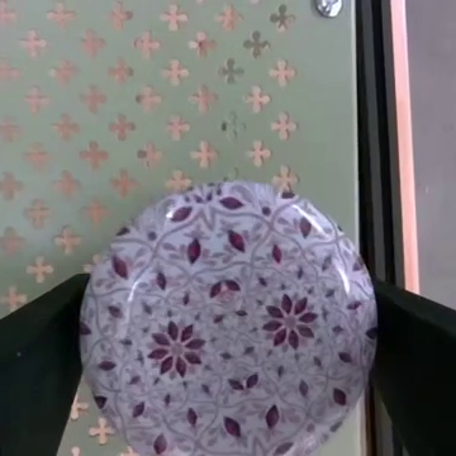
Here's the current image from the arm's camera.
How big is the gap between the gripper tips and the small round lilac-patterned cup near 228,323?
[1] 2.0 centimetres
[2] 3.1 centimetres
[2]
